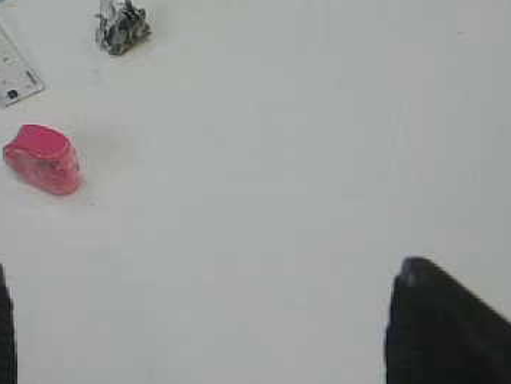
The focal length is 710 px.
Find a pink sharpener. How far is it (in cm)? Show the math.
Pixel: (39, 152)
Endpoints: (12, 142), (78, 175)
Size in pixels = sqrt((78 - 12)^2 + (175 - 142)^2) = 74 px
Actual size: about 3.8 cm
Distance from the camera = focal length * actual size / size in pixels = 710 * 3.8 / 74 = 36.5 cm
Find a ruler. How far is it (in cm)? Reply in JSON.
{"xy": [5, 71], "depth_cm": 43.6}
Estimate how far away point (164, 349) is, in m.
0.34
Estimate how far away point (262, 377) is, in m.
0.33
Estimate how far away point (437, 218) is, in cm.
38.9
